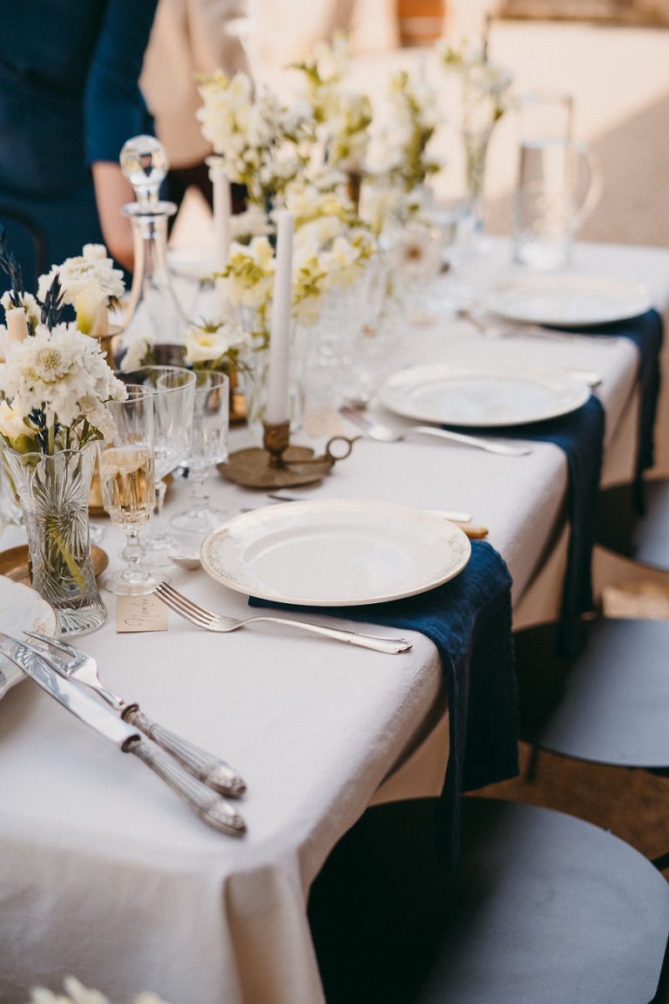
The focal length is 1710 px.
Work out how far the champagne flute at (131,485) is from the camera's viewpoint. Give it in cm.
150.5 cm
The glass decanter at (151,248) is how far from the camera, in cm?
188.1 cm
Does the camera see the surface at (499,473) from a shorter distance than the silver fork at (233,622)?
no
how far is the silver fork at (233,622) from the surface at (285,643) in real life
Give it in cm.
5.1 cm
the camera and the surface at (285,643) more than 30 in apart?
yes
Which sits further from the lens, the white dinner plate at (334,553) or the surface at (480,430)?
the surface at (480,430)
